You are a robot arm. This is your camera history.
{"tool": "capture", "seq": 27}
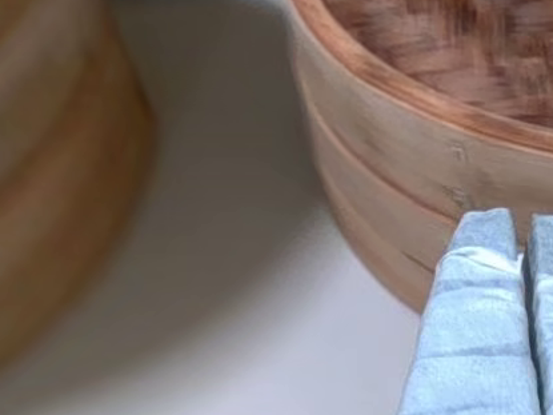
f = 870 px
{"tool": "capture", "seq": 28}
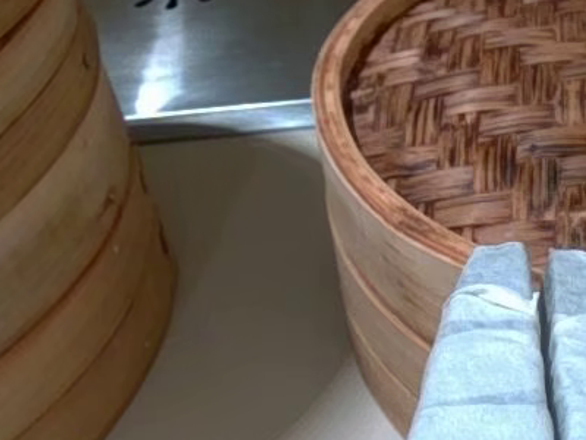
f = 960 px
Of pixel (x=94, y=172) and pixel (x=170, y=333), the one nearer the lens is pixel (x=94, y=172).
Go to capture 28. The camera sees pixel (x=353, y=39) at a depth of 13.7 in.
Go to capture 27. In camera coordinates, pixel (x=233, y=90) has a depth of 16.9 in.
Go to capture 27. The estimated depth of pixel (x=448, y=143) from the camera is 9.6 in.
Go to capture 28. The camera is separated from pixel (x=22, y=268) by 12.5 in.
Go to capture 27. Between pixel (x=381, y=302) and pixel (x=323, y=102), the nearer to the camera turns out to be pixel (x=323, y=102).
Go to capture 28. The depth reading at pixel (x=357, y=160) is 11.4 in.
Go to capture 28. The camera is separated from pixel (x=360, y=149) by 12.0 in.
